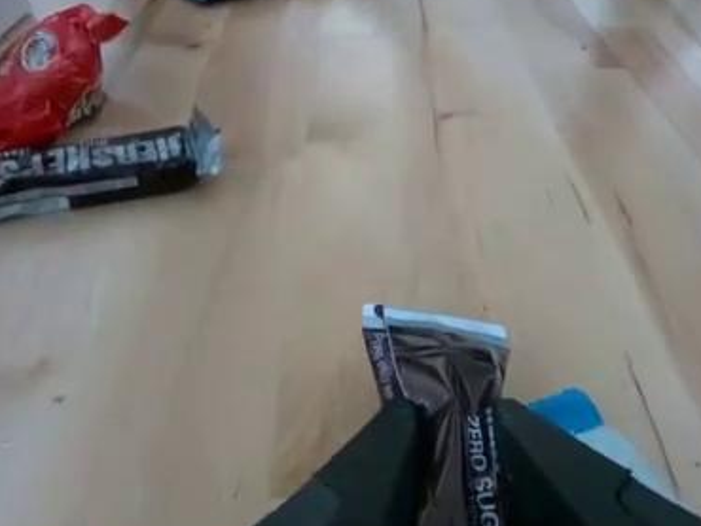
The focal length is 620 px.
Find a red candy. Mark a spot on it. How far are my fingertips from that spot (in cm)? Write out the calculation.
Where the fingertips would meet: at (454, 425), depth ≈ 11.0 cm
Red candy: at (36, 95), depth ≈ 18.2 cm
Forward = object depth - fingertip depth = 18.2 - 11.0 = 7.2 cm
Right of the fingertips ≈ -11.8 cm
Down from the fingertips ≈ -8.6 cm
Straight-line distance = sqrt(forward^2 + right^2 + down^2) = sqrt(7.2^2 + (-11.8)^2 + (-8.6)^2) = 16.3 cm
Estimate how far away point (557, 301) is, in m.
0.154
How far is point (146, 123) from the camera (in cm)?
21.0
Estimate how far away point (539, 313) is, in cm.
15.0
